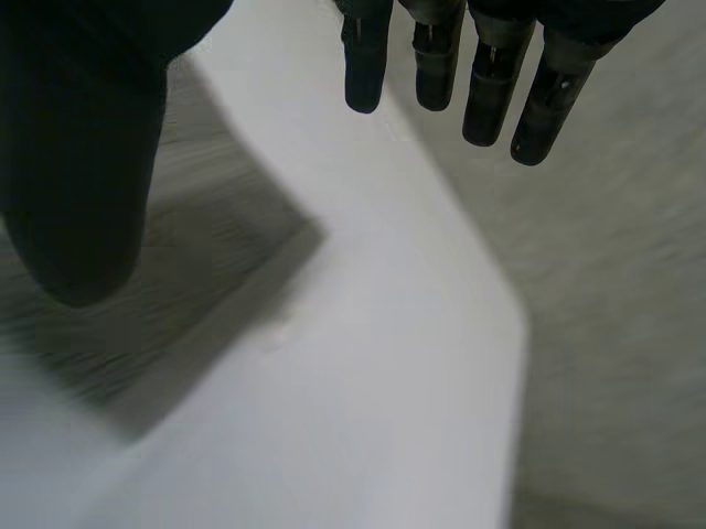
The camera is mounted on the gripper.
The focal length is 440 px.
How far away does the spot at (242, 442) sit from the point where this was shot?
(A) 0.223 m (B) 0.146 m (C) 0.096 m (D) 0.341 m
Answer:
(A)
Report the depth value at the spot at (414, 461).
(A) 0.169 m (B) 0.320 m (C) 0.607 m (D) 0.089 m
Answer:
(B)
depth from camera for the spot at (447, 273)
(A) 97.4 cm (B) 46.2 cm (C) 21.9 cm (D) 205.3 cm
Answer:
(B)
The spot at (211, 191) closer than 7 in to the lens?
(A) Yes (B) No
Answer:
(B)
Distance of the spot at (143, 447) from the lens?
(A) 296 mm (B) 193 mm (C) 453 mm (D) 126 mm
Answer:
(B)
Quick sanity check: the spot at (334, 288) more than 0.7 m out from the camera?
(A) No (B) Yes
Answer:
(A)
